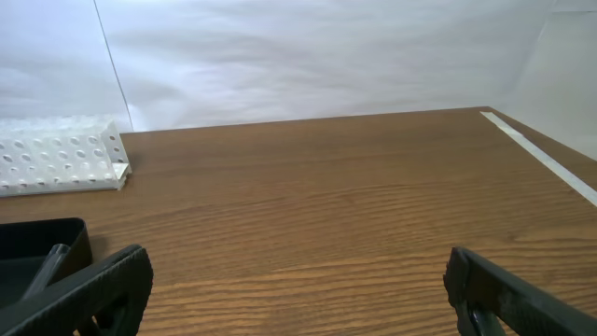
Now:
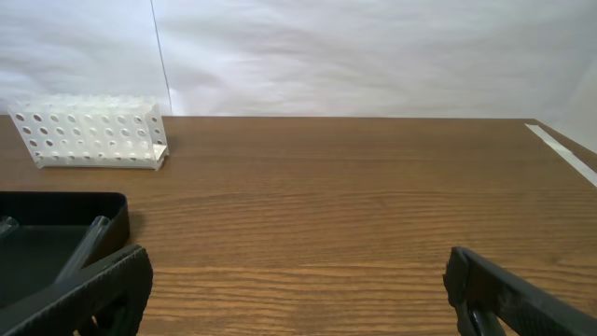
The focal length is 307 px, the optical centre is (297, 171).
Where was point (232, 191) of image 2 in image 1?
[200, 204]
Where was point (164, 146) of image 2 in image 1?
[125, 164]
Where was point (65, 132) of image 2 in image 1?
[14, 159]
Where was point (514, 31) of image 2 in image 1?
[460, 25]
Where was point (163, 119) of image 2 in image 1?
[122, 136]
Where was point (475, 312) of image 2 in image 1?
on the gripper
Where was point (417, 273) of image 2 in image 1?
[386, 266]
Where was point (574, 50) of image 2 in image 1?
[514, 41]
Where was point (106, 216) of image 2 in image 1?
[65, 243]
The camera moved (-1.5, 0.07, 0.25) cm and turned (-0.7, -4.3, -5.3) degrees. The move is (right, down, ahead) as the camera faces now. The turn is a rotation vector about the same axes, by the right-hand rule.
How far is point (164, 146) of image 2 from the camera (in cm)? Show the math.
Match in image 1: (125, 164)
Lens distortion: small
Without the rotation = (125, 164) rotated by (0.7, 4.3, 5.3) degrees = (155, 146)
Parallax in x = 155 − 164 = -9 px, too small to triangulate
Estimated depth ≈ 46.7 cm
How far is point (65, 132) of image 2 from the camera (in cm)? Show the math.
Match in image 1: (14, 159)
Lens distortion: small
Without the rotation = (14, 159) rotated by (0.7, 4.3, 5.3) degrees = (56, 133)
Parallax in x = 56 − 65 = -9 px, too small to triangulate
Estimated depth ≈ 42.6 cm
